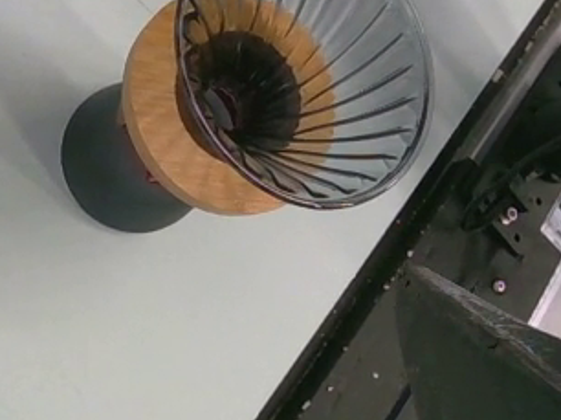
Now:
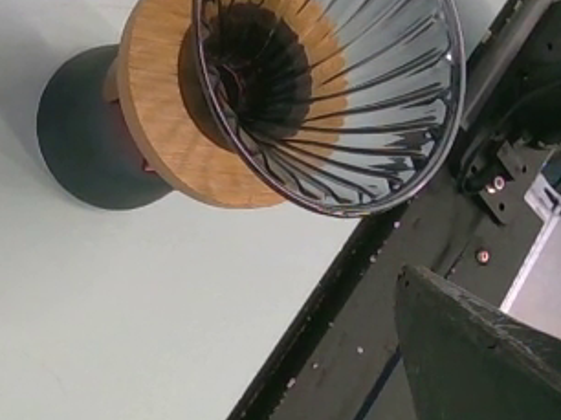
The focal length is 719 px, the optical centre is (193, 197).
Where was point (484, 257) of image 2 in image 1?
[501, 287]
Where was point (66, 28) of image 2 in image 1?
[89, 68]
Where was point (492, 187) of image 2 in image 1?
[505, 218]
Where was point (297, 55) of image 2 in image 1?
[287, 76]
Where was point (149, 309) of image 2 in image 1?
[165, 327]
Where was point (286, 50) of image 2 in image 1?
[277, 72]
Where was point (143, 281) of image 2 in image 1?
[160, 301]
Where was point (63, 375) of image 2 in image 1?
[83, 387]
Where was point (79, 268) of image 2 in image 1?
[99, 287]
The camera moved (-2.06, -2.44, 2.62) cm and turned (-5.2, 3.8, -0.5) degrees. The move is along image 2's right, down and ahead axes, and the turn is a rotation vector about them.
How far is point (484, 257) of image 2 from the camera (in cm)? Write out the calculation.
In image 1: (501, 287)
Lens distortion: small
Corrected for the turn = (501, 287) rotated by (5.2, -3.8, 0.5) degrees = (444, 222)
Disparity in x = 444 - 484 = -40 px
Pixels from centre = 444 - 193 = 251 px
Depth = (focal length * move right - pixels from centre * move ahead) / disparity = (719 * (-2.06) - 251 * 2.62) / (-40) = (-1481.14 - 657.62) / (-40) = -2138.76 / (-40) = 53.5 cm
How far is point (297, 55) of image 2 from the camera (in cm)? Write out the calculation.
In image 1: (287, 76)
Lens distortion: small
Corrected for the turn = (287, 76) rotated by (5.2, -3.8, 0.5) degrees = (242, 9)
Disparity in x = 242 - 297 = -55 px
Pixels from centre = 242 - 193 = 49 px
Depth = (focal length * move right - pixels from centre * move ahead) / disparity = (719 * (-2.06) - 49 * 2.62) / (-55) = (-1481.14 - 128.38) / (-55) = -1609.52 / (-55) = 29.3 cm
